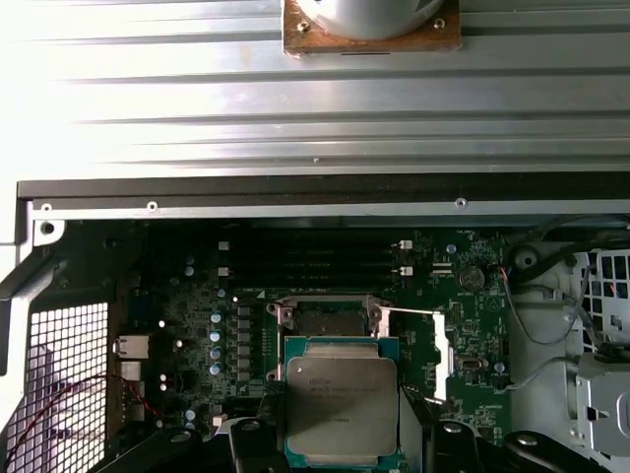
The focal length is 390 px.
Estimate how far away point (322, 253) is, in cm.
31.8
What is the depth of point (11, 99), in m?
0.362
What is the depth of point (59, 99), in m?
0.359
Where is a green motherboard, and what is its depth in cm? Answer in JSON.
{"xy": [209, 293], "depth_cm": 32.1}
